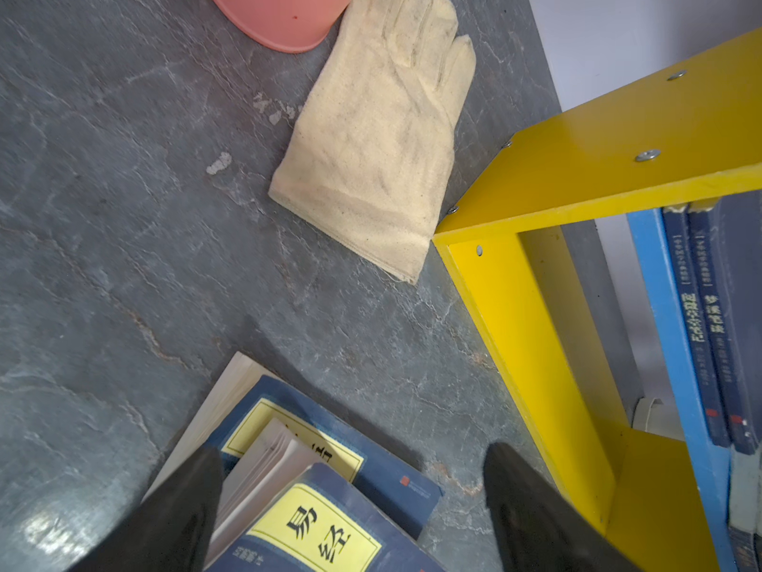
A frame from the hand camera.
Question: If the robot shifts sideways to the camera's right, does it go toward or away from the book seen at (x=672, y=213)?
Answer: toward

Question: Which gripper side, left or right, should face the book seen at (x=672, y=213) for a sideways push, as the camera sees it?
Answer: right

